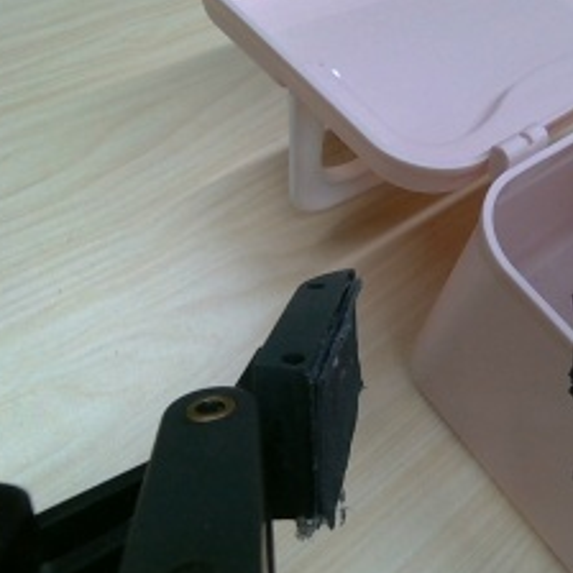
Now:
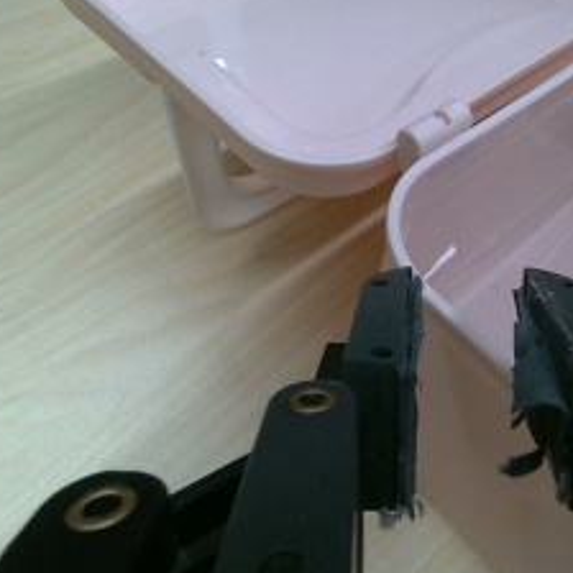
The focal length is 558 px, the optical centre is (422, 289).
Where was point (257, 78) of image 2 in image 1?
[365, 87]
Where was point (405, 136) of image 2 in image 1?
[497, 151]
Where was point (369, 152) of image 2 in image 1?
[465, 160]
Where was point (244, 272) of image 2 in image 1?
[322, 248]
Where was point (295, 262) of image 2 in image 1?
[364, 243]
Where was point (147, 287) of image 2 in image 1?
[240, 254]
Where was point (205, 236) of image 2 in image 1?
[289, 214]
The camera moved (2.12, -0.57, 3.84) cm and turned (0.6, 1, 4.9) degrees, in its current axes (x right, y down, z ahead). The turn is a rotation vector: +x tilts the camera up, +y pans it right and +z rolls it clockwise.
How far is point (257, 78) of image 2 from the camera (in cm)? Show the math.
Match in image 1: (365, 87)
Lens distortion: small
Without the rotation = (365, 87) rotated by (-0.6, -1, -4.9) degrees = (339, 99)
Shift in x = 339 − 257 = 82 px
Pixels from centre = 339 − 422 = -83 px
Depth = (focal length × move right − pixels from centre × move ahead) / shift = (558 × 2.12 − (-83) × 3.84) / 82 = (1182.96 − (-318.72)) / 82 = 1501.68 / 82 = 18.3 cm
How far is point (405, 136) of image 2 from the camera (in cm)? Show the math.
Match in image 1: (497, 151)
Lens distortion: small
Without the rotation = (497, 151) rotated by (-0.6, -1, -4.9) degrees = (475, 152)
Shift in x = 475 − 405 = 70 px
Pixels from centre = 475 − 422 = 53 px
Depth = (focal length × move right − pixels from centre × move ahead) / shift = (558 × 2.12 − 53 × 3.84) / 70 = (1182.96 − 203.52) / 70 = 979.44 / 70 = 14.0 cm
